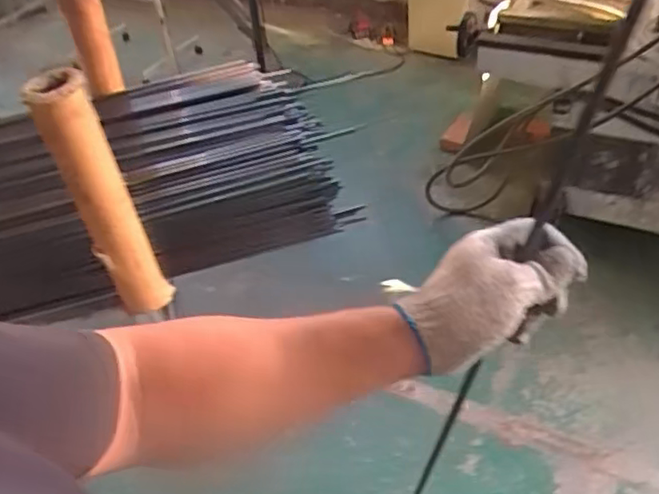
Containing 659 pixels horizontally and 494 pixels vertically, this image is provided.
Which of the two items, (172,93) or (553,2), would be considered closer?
(172,93)

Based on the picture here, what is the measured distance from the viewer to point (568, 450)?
164.5 centimetres

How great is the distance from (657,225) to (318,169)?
1.26 m

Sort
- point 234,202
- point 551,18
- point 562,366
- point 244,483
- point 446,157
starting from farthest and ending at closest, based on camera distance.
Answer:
point 446,157 → point 551,18 → point 562,366 → point 244,483 → point 234,202

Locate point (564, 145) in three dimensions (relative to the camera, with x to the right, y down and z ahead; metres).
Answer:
(0.769, -0.334, 2.096)

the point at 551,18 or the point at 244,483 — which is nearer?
the point at 244,483

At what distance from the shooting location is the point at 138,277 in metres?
1.28

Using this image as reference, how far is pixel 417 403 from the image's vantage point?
1730 mm

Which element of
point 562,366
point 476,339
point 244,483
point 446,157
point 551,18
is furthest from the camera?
point 446,157

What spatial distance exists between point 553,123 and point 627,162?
0.26m

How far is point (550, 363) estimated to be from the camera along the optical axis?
1.82m

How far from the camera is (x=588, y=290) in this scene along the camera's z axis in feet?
6.70

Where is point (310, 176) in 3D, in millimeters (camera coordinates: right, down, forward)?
(-42, -157, 1423)

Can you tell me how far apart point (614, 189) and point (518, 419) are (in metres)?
0.93

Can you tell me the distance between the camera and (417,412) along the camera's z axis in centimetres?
170.7

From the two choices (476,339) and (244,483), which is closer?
(476,339)

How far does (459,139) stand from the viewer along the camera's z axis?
2543 millimetres

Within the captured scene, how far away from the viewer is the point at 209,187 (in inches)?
55.24

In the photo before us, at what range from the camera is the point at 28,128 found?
5.072 feet

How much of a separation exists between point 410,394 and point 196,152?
2.817 ft

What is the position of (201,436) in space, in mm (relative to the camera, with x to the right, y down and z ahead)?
(-94, 140, 472)

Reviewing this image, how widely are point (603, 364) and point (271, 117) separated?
3.846 feet

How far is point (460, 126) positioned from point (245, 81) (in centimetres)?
113.6
